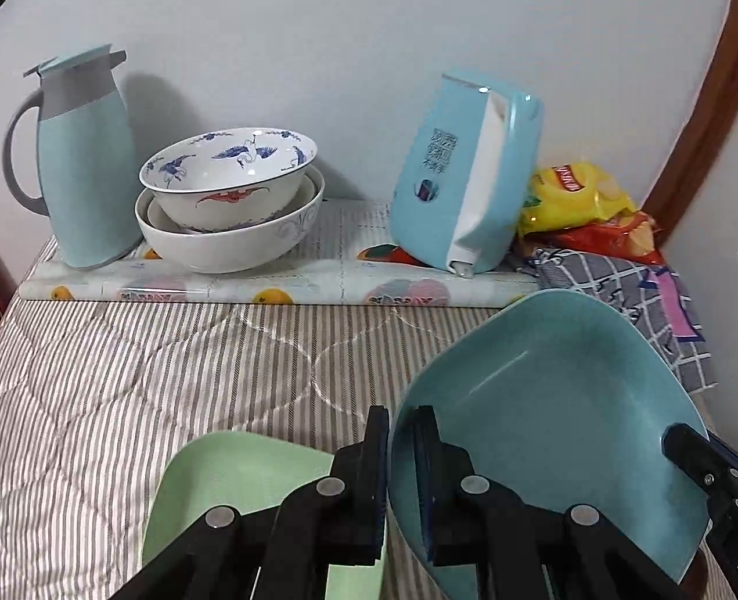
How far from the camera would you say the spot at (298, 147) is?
The depth at the spot at (298, 147) is 0.360 meters.
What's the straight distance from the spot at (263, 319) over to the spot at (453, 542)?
The direct distance between the spot at (263, 319) and the spot at (453, 542) works out to 0.276 meters.
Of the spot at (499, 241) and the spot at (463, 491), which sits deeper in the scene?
Ranking the spot at (499, 241) and the spot at (463, 491) by depth, the farther comes out as the spot at (499, 241).
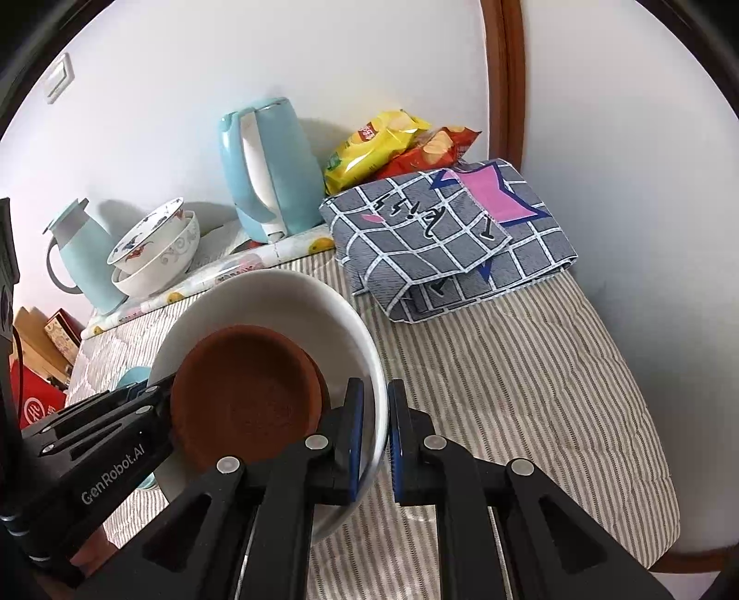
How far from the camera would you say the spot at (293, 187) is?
The depth at the spot at (293, 187) is 0.345 meters.
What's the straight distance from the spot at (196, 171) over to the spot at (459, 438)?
The direct distance between the spot at (196, 171) and the spot at (459, 438) works out to 0.576 meters.
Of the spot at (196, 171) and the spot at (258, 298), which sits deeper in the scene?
Ranking the spot at (196, 171) and the spot at (258, 298) by depth, the farther comes out as the spot at (196, 171).
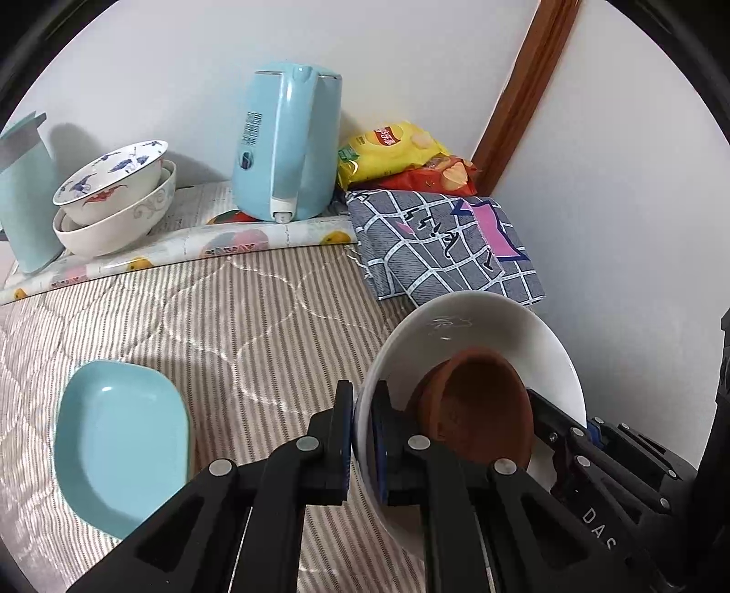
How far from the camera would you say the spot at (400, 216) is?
The depth at the spot at (400, 216) is 0.320 meters.
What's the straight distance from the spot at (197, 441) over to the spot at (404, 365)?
The direct distance between the spot at (197, 441) and the spot at (404, 365) works out to 0.187 meters.
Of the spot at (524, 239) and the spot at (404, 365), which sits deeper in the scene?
Ranking the spot at (524, 239) and the spot at (404, 365) by depth, the farther comes out as the spot at (524, 239).
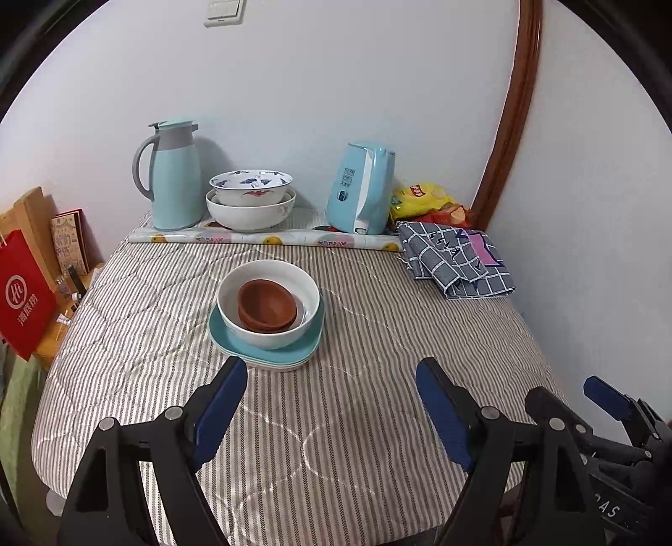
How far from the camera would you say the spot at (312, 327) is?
The depth at the spot at (312, 327) is 0.318 meters.
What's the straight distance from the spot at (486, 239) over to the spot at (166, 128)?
The direct distance between the spot at (486, 239) and the spot at (166, 128) works out to 0.772 meters.
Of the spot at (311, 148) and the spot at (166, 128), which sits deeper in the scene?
Ranking the spot at (311, 148) and the spot at (166, 128) by depth, the farther comes out as the spot at (311, 148).
